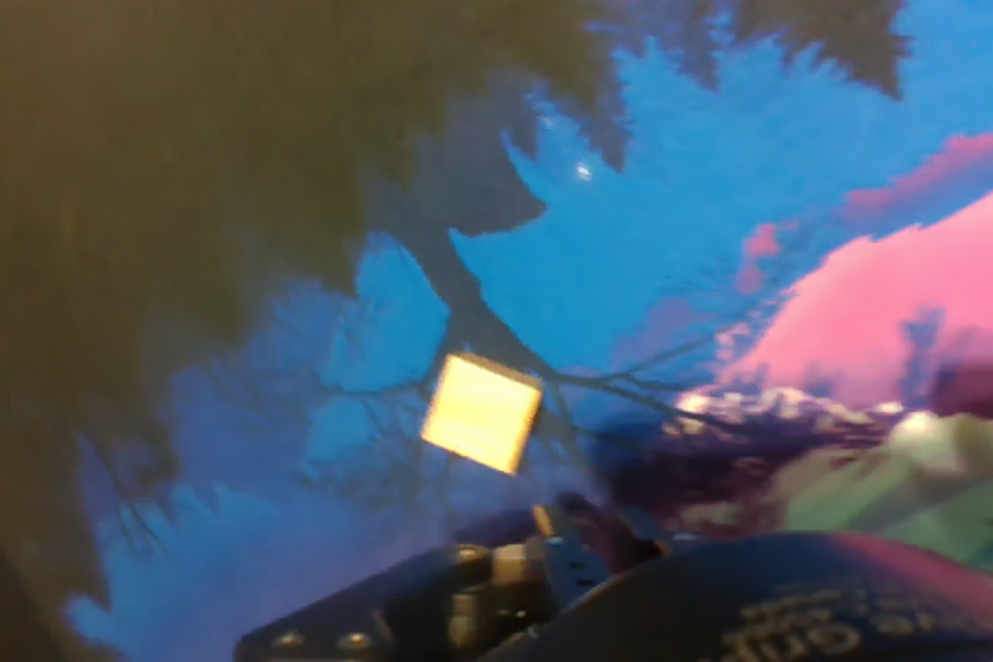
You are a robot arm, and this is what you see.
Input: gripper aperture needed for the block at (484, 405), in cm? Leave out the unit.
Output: 3.3
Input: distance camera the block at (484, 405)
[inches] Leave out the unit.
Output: 10.6
